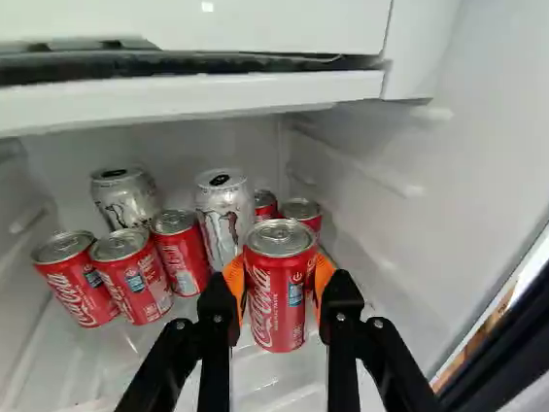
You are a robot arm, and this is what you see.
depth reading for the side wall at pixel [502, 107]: 0.130 meters.
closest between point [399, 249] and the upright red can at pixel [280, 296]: The upright red can at pixel [280, 296].
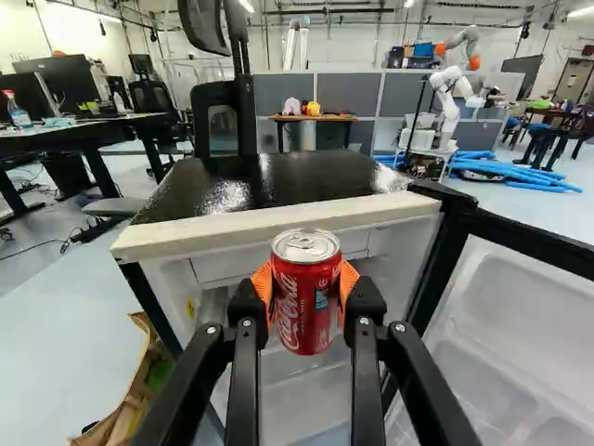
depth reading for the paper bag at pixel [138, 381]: 0.611 meters.
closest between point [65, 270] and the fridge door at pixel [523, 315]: The fridge door at pixel [523, 315].
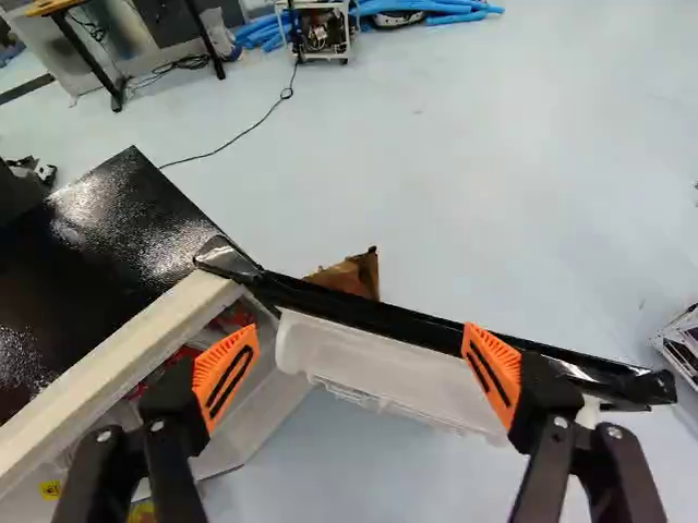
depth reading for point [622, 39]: 2.165 meters.
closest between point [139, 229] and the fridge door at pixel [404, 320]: The fridge door at pixel [404, 320].
